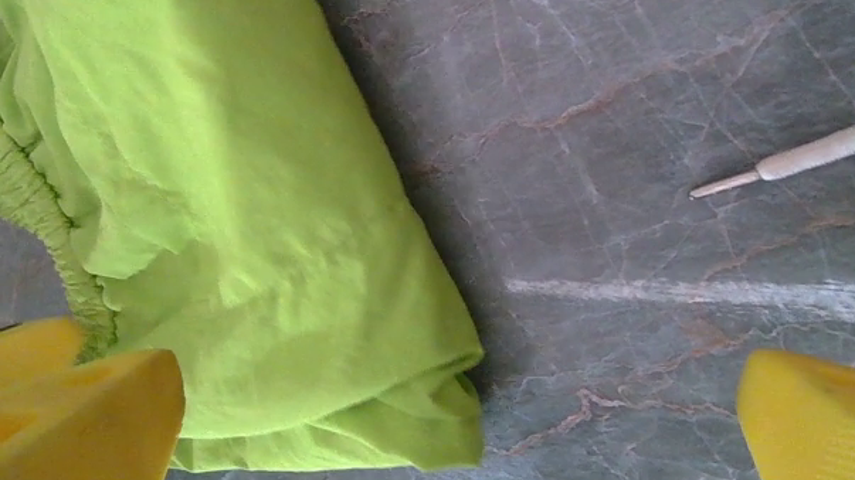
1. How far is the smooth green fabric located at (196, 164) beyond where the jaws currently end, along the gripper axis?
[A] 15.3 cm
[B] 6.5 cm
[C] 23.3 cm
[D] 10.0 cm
[D] 10.0 cm
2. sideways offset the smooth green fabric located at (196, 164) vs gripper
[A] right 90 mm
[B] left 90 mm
[B] left 90 mm
